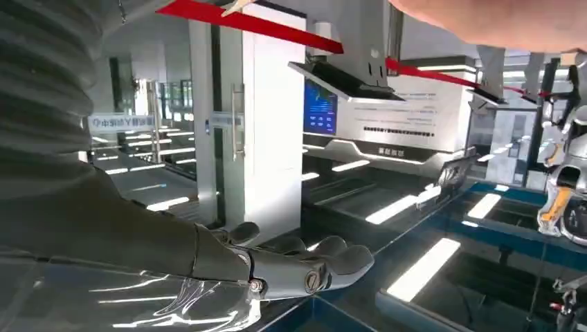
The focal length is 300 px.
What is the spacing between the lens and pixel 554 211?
150.0cm

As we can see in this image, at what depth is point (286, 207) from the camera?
3.81m

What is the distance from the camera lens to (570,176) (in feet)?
4.27

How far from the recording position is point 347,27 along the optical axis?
3.672ft

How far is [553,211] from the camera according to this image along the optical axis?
1.50 meters

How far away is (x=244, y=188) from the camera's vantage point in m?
3.28

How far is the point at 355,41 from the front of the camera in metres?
1.11

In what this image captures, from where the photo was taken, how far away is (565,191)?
1.39 metres
